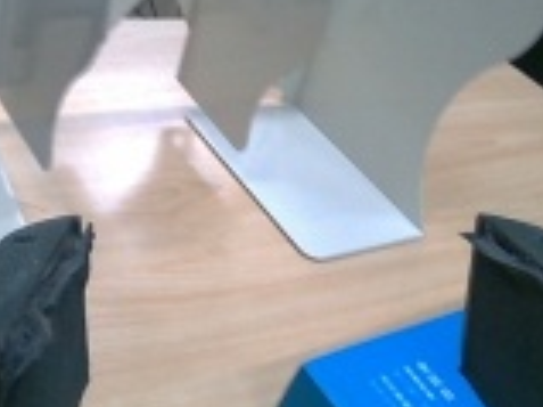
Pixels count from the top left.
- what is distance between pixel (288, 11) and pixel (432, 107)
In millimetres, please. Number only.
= 107
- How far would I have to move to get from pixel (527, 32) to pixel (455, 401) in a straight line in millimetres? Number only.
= 188
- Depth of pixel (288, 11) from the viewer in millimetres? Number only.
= 351
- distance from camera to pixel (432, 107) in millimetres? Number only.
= 414
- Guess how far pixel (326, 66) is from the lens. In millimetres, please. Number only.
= 473
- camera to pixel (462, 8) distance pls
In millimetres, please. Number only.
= 392
